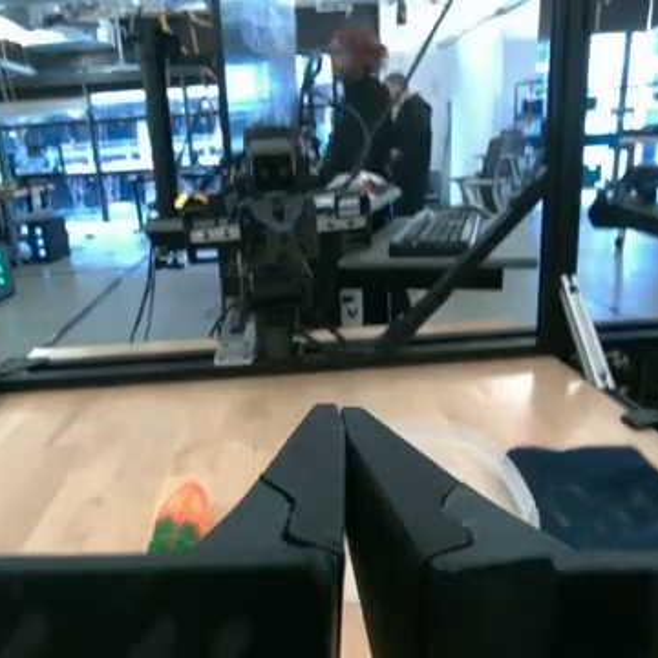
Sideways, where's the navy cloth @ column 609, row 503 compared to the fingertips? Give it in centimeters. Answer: Right 22.7 centimeters.
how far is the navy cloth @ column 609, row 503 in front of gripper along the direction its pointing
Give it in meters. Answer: 0.275 meters.
